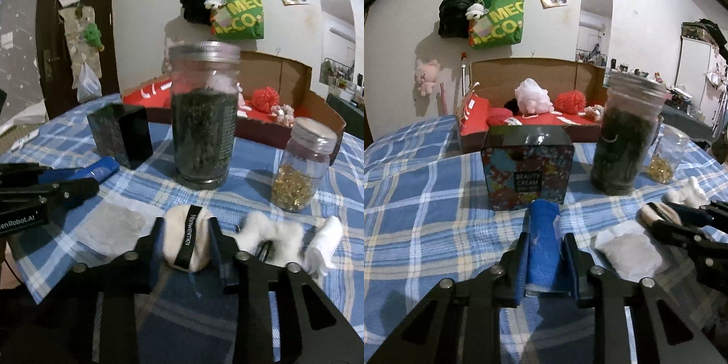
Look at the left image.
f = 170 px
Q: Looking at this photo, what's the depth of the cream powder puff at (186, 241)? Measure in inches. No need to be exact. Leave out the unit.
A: 4
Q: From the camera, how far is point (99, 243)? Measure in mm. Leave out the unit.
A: 116
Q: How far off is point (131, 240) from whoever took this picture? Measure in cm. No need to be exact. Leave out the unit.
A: 12
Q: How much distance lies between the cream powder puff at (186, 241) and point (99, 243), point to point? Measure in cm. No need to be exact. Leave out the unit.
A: 7
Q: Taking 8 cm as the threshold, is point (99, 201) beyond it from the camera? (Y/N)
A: Y
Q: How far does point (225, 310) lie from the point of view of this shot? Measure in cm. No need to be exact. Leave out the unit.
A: 8
